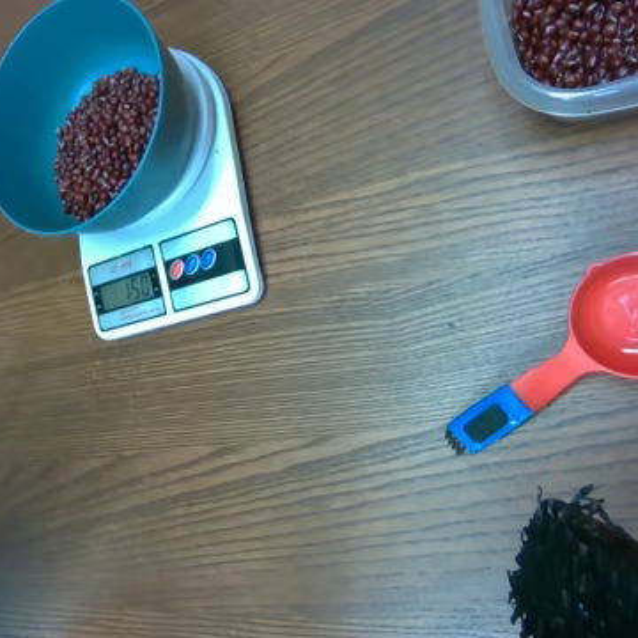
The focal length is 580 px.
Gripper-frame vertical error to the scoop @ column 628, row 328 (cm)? down by 5.9 cm
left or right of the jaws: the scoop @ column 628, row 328 right
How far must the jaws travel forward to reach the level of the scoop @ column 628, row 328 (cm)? approx. 20.0 cm
